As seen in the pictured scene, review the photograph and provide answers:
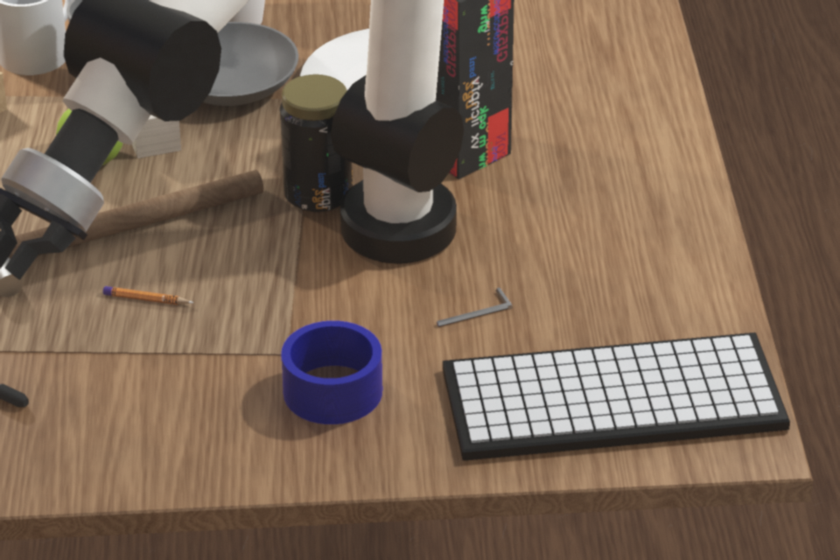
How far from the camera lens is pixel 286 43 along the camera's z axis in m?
2.719

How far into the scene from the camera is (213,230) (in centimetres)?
250.1

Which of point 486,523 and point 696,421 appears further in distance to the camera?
point 486,523

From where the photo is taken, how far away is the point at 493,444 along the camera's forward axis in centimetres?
222.4

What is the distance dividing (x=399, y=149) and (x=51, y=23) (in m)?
0.530

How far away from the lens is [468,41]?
2.475 metres

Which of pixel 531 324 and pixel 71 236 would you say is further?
pixel 531 324

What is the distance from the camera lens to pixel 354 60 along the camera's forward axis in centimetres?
273.7

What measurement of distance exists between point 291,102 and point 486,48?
0.208 meters

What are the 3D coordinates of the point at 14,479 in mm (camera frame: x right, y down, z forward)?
(-362, 178, 2211)

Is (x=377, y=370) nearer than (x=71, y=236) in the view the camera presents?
No

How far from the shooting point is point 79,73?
6.753ft

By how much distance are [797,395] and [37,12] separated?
4.640ft

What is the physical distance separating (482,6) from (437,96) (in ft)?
0.397

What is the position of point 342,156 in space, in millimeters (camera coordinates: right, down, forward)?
(-76, -122, 2443)

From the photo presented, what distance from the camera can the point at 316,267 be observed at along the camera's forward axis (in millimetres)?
2454

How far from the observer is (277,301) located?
240.9 cm
